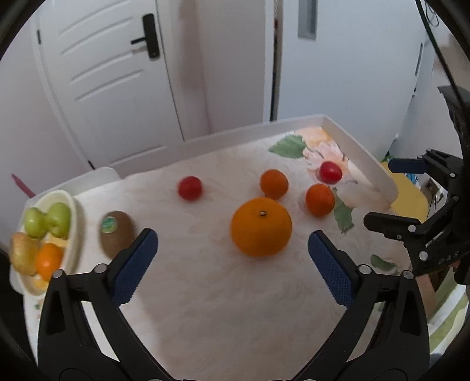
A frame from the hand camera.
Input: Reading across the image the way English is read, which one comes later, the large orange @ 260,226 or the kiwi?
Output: the large orange
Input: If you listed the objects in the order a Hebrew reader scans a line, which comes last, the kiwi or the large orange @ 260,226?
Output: the kiwi
